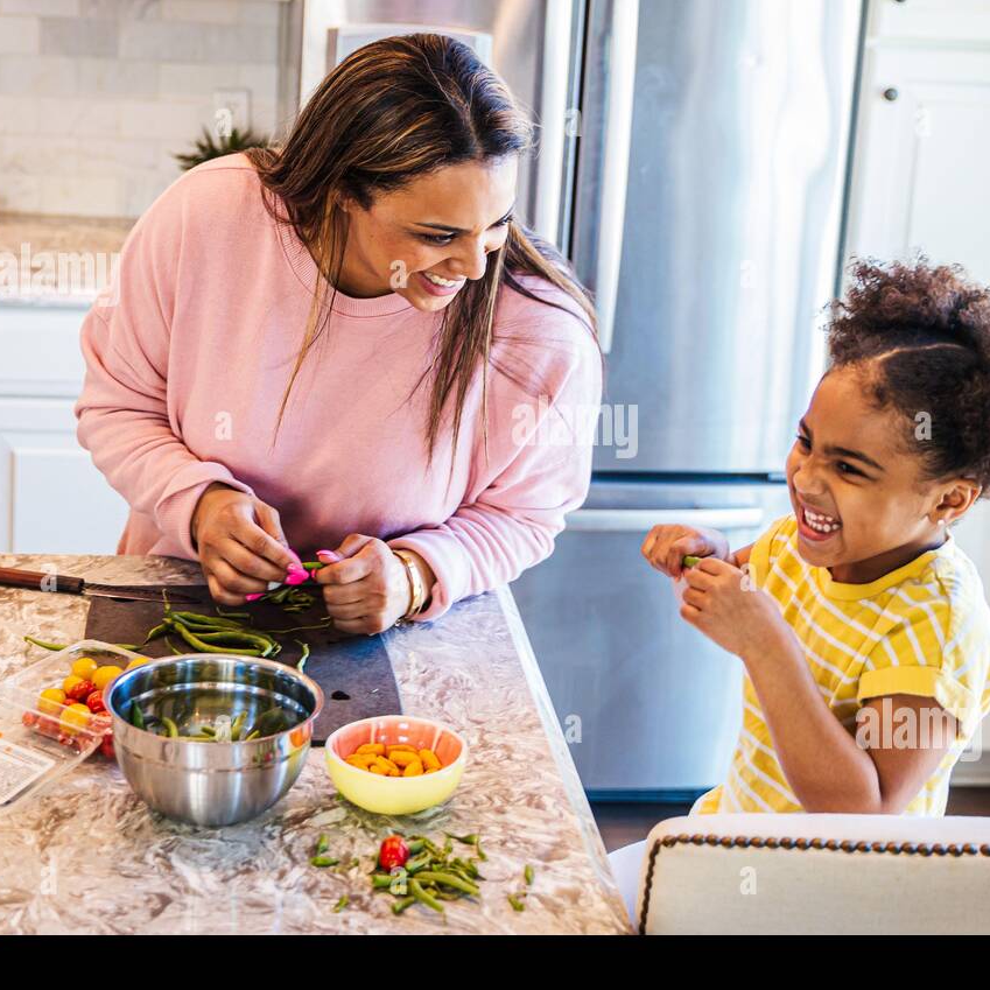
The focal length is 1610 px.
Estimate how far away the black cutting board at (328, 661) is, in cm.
156.6
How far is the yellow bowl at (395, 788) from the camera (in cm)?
128.1
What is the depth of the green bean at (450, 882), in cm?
116.3
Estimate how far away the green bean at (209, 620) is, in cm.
159.2
